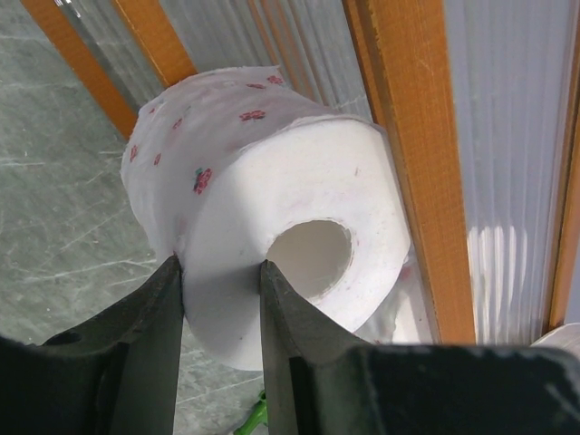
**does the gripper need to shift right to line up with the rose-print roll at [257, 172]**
Yep.

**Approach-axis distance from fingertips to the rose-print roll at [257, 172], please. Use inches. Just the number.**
0.4

